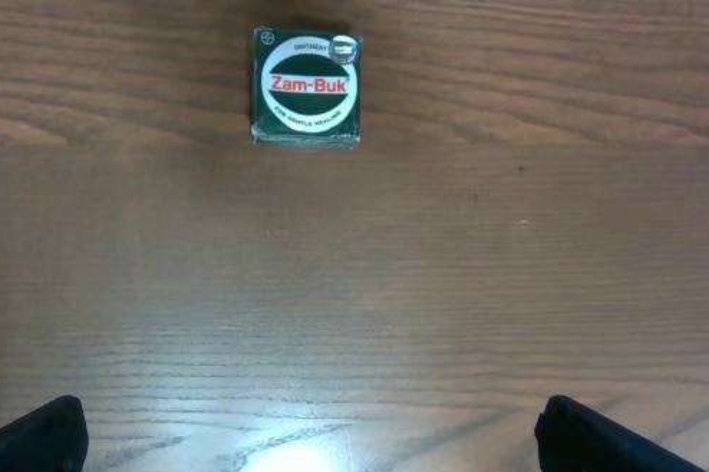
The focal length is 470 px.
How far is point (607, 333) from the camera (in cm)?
32.4
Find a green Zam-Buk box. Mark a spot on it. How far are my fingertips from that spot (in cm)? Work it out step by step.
Where the fingertips would meet: pixel (305, 424), depth: about 9.5 cm
Green Zam-Buk box: pixel (307, 62), depth: about 26.9 cm
Forward = object depth - fingertip depth = 26.9 - 9.5 = 17.4 cm
Right of the fingertips: about 0.0 cm
Down from the fingertips: about -14.8 cm
Total distance = sqrt(forward^2 + right^2 + down^2) = sqrt(17.4^2 + 0.0^2 + (-14.8)^2) = 22.8 cm
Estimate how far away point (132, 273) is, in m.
0.28
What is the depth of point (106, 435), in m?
0.28
